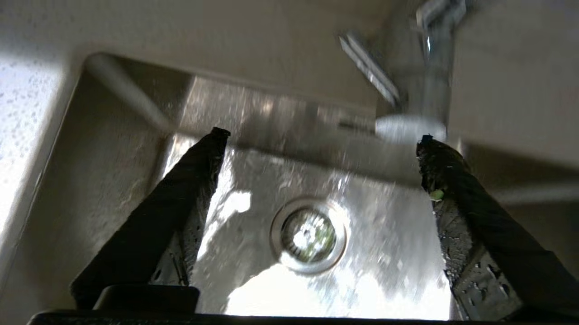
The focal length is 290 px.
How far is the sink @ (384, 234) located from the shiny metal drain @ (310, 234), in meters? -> 0.115m.
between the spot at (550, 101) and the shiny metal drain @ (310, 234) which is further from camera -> The shiny metal drain @ (310, 234).
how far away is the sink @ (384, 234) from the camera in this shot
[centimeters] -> 45.0cm.
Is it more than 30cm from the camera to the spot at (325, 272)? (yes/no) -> Yes.
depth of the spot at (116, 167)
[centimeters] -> 33.0cm.
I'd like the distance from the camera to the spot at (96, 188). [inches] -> 11.8in.
